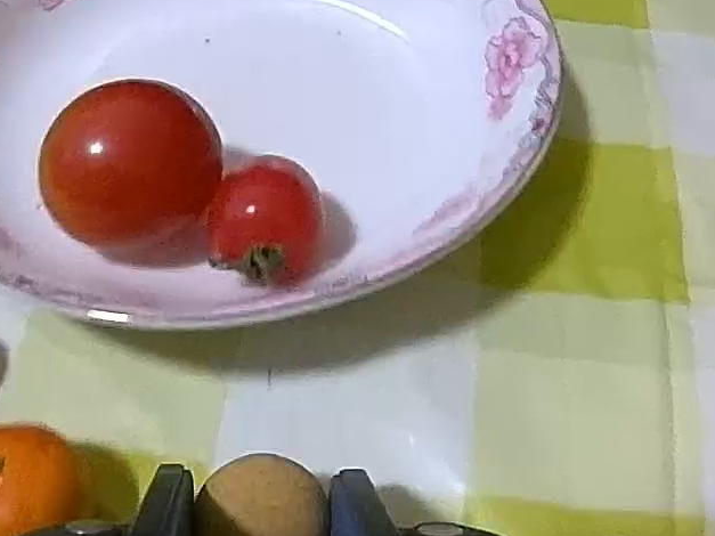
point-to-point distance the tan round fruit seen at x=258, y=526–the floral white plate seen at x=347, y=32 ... 7 inches
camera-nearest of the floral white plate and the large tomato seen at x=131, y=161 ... The large tomato
